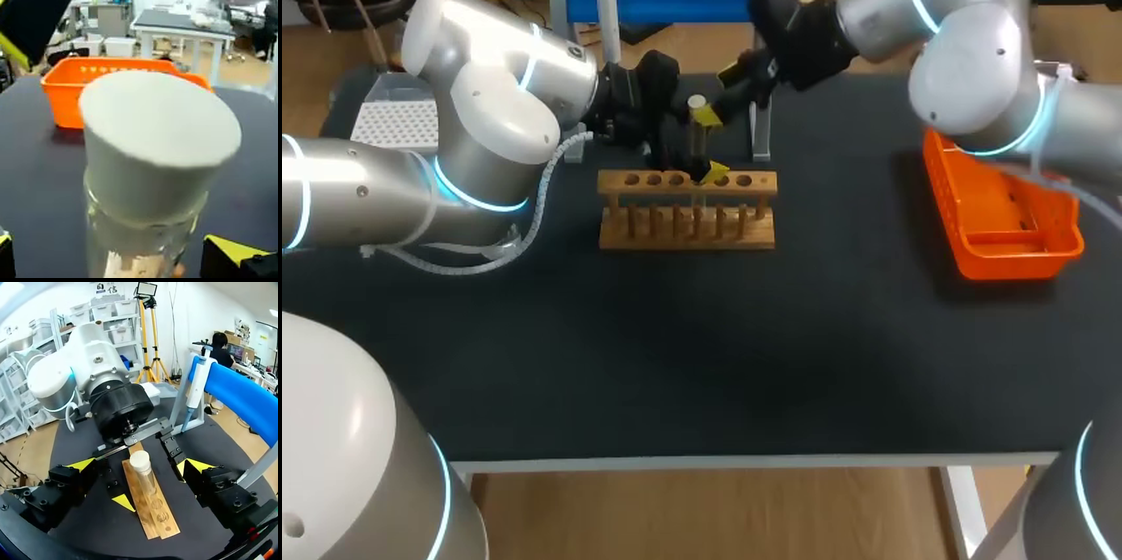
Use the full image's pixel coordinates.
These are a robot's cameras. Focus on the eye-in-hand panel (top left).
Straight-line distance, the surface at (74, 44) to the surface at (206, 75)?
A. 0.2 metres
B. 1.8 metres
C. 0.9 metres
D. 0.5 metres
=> B
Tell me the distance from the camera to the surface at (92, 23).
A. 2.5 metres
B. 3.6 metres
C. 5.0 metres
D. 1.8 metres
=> B
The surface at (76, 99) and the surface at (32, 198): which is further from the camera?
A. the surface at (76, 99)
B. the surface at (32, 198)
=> A
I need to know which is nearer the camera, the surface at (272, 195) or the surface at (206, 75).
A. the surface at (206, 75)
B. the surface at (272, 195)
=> B
